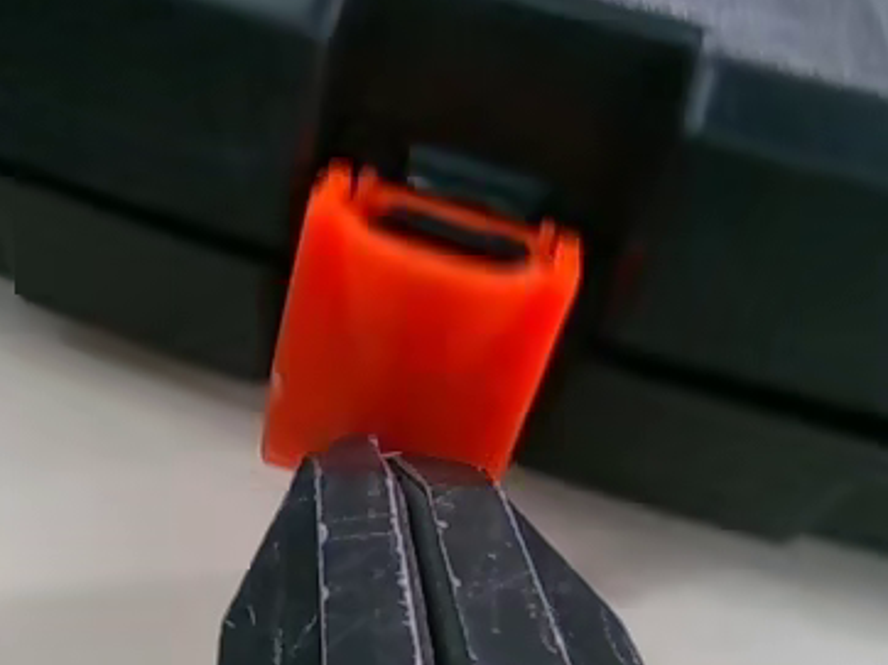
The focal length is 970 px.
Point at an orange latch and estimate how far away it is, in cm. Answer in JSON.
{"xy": [425, 337], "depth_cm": 10.0}
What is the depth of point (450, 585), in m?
0.070
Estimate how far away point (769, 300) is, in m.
0.106
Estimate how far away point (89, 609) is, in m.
0.117
